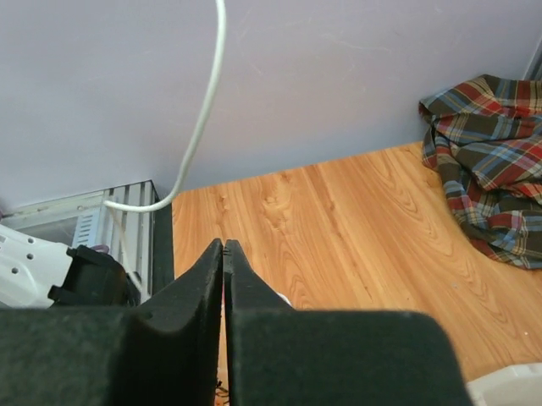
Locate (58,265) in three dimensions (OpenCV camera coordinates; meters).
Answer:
(-0.205, 0.060, 0.334)

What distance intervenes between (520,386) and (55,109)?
0.67 meters

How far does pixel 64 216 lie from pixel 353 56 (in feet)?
1.85

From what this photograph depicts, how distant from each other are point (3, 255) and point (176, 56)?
0.36 meters

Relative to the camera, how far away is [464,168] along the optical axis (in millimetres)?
587

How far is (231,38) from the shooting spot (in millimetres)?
529

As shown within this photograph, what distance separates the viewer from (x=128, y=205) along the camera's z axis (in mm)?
616

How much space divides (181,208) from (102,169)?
166 millimetres

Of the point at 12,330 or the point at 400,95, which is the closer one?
the point at 12,330

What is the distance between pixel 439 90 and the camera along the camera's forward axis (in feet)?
2.22

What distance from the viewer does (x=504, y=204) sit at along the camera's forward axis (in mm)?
535

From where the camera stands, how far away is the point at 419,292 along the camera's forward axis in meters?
0.47

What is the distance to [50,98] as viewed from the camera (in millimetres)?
524

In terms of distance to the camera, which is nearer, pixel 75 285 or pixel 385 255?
pixel 75 285

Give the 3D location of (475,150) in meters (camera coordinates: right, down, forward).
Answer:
(0.313, -0.082, 0.585)

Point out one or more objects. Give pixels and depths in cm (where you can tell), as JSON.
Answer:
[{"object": "plaid cloth", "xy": [520, 161], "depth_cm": 54.5}, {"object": "white cable", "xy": [207, 101]}, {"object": "table", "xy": [360, 228], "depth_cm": 55.4}]

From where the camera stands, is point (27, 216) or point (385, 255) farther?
point (27, 216)

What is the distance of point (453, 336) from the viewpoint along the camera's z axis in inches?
17.04
